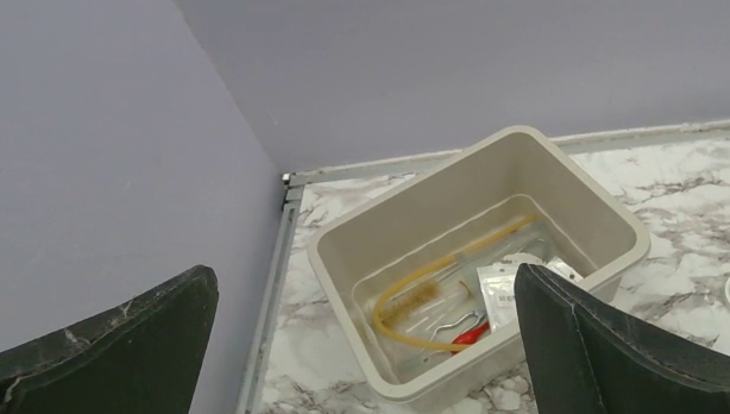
* **the spot at pixel (98,104) vs the spot at pixel (454,229) closest:** the spot at pixel (98,104)
* **estimated depth of the spot at pixel (472,51):** 652 mm
* **the spot at pixel (678,344) camera range:** 85 mm
* **the spot at pixel (201,164) camera range:** 655 mm
* **the spot at pixel (202,50) camera depth:** 686 mm
* **the spot at pixel (411,240) depth (from camera):** 625 mm
